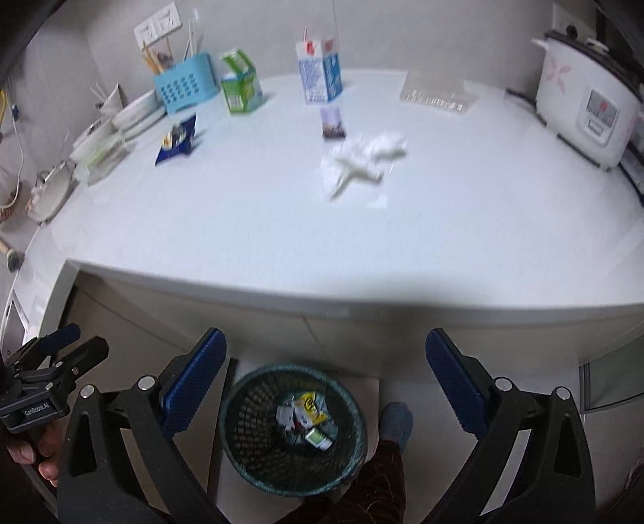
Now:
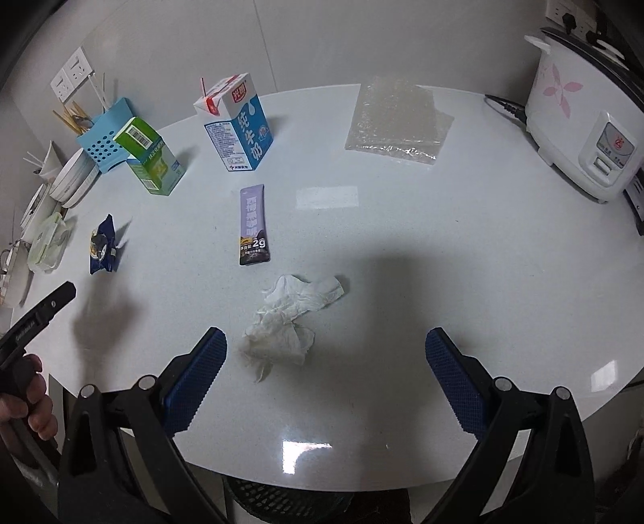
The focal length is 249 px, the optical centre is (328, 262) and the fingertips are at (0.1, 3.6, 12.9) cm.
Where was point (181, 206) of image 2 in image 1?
[262, 120]
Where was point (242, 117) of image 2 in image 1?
[328, 62]
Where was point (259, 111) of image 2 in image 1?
[337, 65]
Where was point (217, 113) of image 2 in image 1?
[313, 53]
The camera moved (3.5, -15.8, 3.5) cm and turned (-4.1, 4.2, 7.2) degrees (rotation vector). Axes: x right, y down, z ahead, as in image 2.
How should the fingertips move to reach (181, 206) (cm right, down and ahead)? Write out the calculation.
In image 1: (262, 120)
Lens distortion: too large to triangulate
Depth by eye ≈ 26.9 cm
Right of the camera ≈ -18.5 cm
Down from the camera ≈ -7.0 cm
From the fingertips = (right, down, depth) − fingertips = (-18.5, -7.0, 26.9) − (0.1, 3.6, 12.9) = (-18.6, -10.6, 14.0) cm
If I closed now, would that point be between the fingertips? no
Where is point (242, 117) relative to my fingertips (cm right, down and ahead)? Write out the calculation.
In image 1: (328, 62)
Lens distortion: too large to triangulate
Depth by eye ≈ 22.8 cm
Right of the camera ≈ -9.4 cm
Down from the camera ≈ -15.9 cm
From the fingertips = (right, down, depth) − fingertips = (-9.4, -15.9, 22.8) − (0.1, 3.6, 12.9) = (-9.5, -19.5, 9.9) cm
If I closed now, would that point be between the fingertips? no
